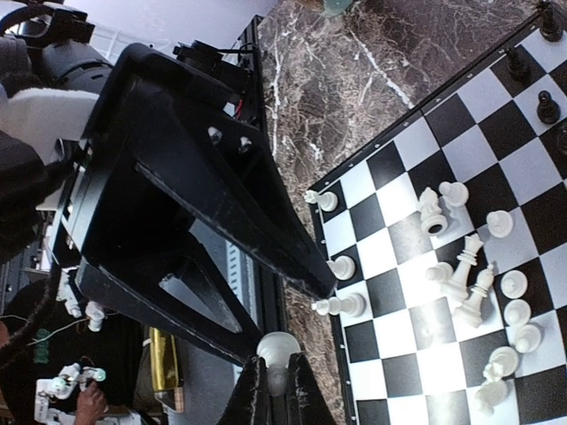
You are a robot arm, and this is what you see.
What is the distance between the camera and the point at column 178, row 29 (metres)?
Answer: 0.598
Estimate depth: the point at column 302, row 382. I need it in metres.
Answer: 0.073
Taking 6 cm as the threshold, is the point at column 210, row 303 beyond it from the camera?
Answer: Yes.
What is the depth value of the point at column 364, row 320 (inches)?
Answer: 8.6
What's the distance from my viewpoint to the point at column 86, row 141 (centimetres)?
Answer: 9.5
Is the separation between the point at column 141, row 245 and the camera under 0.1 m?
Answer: No.
